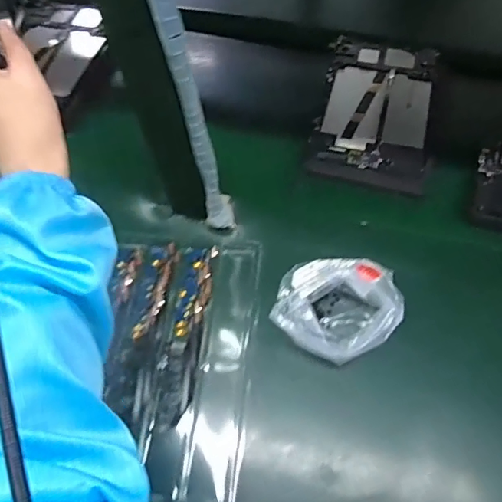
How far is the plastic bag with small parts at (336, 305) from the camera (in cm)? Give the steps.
Opposite edges: (269, 312), (404, 312)
True size ≈ 13.5 cm
Size in pixels = 404 - 269 = 135 px
Focal length ≈ 470 px
Depth = focal length * true size / size in pixels = 470 * 13.5 / 135 = 47.0 cm
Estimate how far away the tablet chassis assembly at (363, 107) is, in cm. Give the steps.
Opposite edges: (385, 46), (362, 183)
True size ≈ 18.9 cm
Size in pixels = sqrt((385 - 362)^2 + (183 - 46)^2) = 139 px
Depth = focal length * true size / size in pixels = 470 * 18.9 / 139 = 63.9 cm
